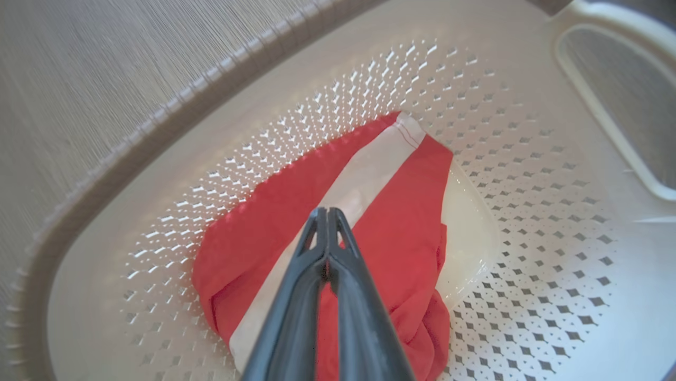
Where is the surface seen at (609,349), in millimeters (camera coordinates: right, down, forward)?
(146, 90, 128)

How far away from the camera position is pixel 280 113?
135mm

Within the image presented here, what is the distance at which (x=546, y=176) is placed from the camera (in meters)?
0.17

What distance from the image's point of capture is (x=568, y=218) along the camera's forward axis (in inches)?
6.48

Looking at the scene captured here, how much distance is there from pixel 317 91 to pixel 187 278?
16.6 cm

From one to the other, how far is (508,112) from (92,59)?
38.6 centimetres

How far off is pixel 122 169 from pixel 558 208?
24.1cm

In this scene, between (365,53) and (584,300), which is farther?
(584,300)

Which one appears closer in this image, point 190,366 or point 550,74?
point 550,74

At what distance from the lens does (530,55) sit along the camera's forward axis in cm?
12.4

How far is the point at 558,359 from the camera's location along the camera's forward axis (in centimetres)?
14.3

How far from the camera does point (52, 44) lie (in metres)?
0.26

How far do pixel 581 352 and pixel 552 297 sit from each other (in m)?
0.04

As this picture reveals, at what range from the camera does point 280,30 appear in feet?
0.31

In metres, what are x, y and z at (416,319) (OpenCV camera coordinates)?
(0.061, 0.105, 0.195)

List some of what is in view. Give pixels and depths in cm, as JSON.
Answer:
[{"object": "basket", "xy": [527, 237], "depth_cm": 20.2}]

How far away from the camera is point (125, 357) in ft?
0.43

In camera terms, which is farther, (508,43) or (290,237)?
(290,237)
